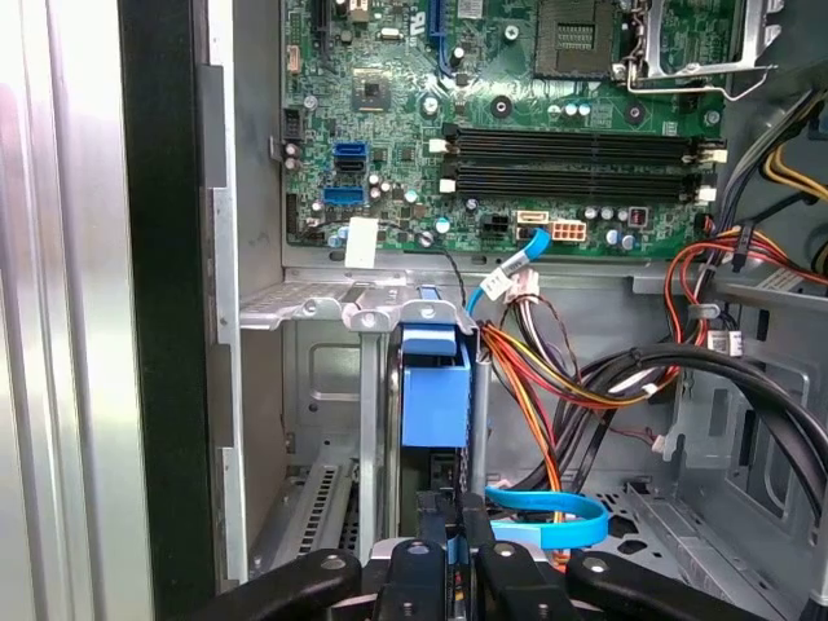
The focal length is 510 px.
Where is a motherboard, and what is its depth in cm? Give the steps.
Location: (472, 123)
Edge pixels: (282, 129), (718, 129)
Size in the image = 718 − 282 = 436 px
Real size ≈ 24.2 cm
Distance = focal length × real size ÷ size in the image = 510 × 24.2 ÷ 436 = 28.3 cm
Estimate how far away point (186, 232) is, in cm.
13.8
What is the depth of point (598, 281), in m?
0.31
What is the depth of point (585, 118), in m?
0.28
